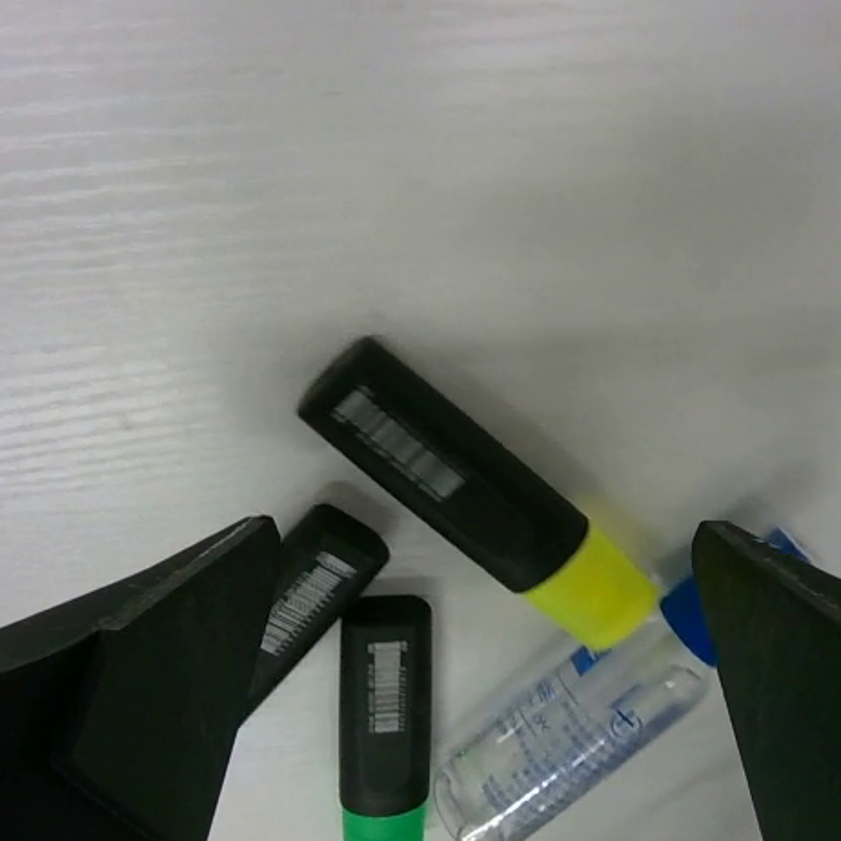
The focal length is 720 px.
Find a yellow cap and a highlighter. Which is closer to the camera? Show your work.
Yellow cap: pixel (599, 596), depth ~ 17.8 cm
Highlighter: pixel (375, 410), depth ~ 14.8 cm
Comparison: 14.8 < 17.8
Closer to the camera: highlighter
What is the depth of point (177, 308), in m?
0.145
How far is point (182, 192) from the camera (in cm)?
13.4
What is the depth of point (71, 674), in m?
0.078
